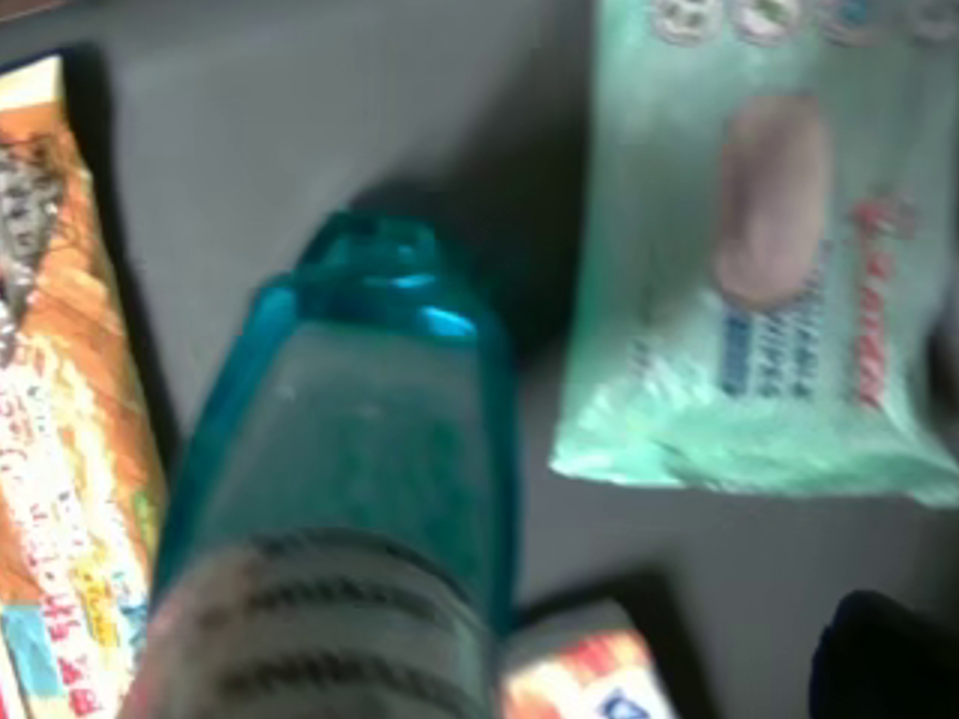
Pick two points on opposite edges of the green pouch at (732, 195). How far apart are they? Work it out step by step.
Actual size: about 6.9 cm
Edge pixels: (593, 187), (955, 209)
Apparent size = sqrt((955 - 593)^2 + (209 - 187)^2) = 363 px
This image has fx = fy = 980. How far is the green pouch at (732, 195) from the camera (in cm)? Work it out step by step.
Depth = focal length * actual size / apparent size = 980 * 6.9 / 363 = 18.6 cm
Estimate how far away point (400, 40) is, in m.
0.216
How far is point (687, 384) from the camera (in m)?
0.200
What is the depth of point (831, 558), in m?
0.225
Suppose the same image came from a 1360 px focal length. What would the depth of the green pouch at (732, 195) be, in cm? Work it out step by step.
Depth = focal length * actual size / apparent size = 1360 * 6.9 / 363 = 25.9 cm
